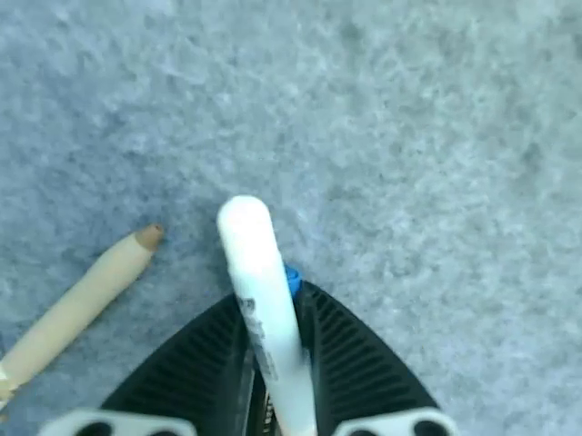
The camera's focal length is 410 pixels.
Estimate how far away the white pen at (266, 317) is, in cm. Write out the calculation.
Actual size ≈ 1.3 cm
Opposite edges: (245, 324), (293, 310)
Size in pixels = √((293 − 245)² + (324 − 310)²) = 50 px
Depth = focal length × actual size ÷ size in pixels = 410 × 1.3 ÷ 50 = 10.7 cm
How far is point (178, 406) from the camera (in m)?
0.081
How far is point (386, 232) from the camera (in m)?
0.114
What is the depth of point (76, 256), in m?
0.117
